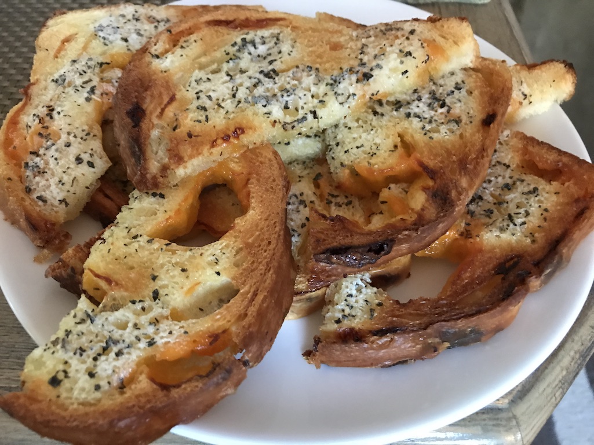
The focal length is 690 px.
the curled bread slice at 266,83 span	4.7 inches
lens-to-curled bread slice at 266,83 distance	8.9 inches
